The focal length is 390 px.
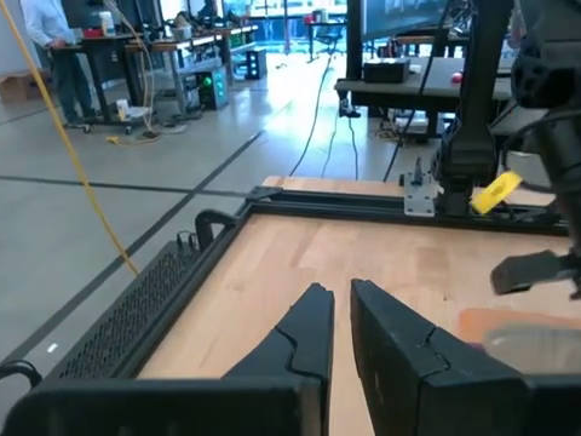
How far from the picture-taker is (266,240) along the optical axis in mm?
658

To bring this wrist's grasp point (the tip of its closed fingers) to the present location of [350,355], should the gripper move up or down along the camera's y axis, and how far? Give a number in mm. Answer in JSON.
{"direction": "down", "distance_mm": 134}

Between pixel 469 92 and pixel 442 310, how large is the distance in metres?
0.315

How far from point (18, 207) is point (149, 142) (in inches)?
57.91

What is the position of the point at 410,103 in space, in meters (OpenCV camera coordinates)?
(0.323, -0.306, 1.042)

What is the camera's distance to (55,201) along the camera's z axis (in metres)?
2.903

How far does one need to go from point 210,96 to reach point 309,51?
62.12 inches

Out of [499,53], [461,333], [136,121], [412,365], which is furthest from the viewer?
[136,121]

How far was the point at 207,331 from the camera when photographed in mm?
482

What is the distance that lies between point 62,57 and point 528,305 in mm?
5029

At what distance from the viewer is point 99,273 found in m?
2.093

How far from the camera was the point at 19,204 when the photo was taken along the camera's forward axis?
2886 millimetres

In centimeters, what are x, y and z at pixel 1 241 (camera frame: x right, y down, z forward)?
(-177.0, 14.5, 242.6)

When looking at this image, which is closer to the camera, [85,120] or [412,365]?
[412,365]

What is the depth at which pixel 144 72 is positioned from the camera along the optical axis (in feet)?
14.549

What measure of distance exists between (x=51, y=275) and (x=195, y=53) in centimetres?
400.1

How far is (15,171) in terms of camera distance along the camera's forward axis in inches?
137.49

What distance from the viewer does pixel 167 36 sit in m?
4.568

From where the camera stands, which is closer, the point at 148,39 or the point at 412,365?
the point at 412,365

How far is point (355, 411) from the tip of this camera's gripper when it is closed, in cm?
31.8

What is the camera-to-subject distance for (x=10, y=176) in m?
3.390

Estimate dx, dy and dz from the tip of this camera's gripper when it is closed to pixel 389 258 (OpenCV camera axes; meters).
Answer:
(0.138, 0.042, 0.487)

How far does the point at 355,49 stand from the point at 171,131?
3649 mm

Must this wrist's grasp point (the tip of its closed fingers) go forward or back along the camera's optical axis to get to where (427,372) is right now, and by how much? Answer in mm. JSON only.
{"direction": "back", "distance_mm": 51}

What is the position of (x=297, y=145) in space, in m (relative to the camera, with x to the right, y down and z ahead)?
(0.064, -0.673, 3.677)

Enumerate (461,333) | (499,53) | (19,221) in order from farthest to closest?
(19,221) → (499,53) → (461,333)

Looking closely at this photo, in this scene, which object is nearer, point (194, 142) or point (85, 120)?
point (194, 142)
